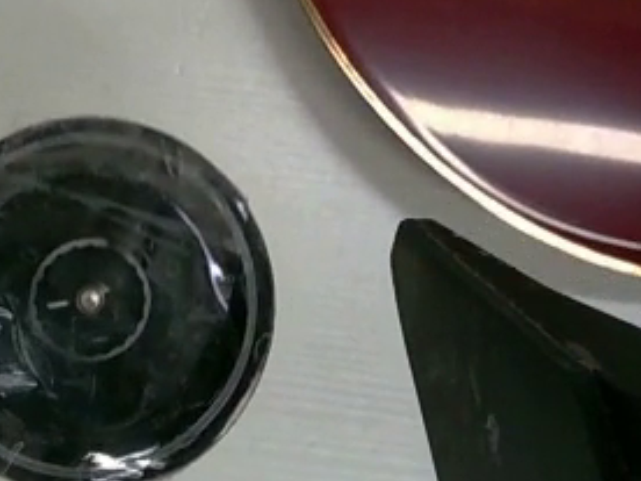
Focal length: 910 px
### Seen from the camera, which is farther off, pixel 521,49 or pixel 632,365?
pixel 521,49

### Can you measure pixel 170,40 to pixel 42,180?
6.1 inches

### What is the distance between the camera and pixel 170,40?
11.2 inches

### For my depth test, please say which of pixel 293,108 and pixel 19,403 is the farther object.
pixel 293,108

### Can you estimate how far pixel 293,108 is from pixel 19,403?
7.0 inches

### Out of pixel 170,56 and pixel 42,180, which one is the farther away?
pixel 170,56

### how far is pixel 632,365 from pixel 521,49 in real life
9.2 inches

